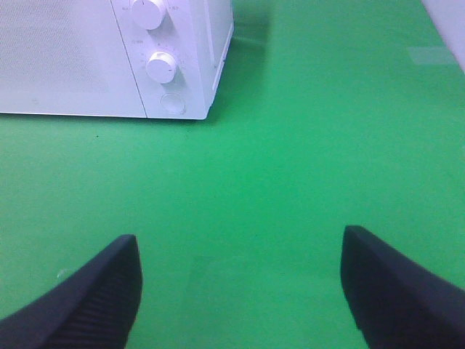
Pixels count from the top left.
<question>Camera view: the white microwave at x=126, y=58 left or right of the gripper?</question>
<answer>left</answer>
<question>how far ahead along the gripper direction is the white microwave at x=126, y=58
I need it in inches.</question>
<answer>15.4in along the approach axis.</answer>
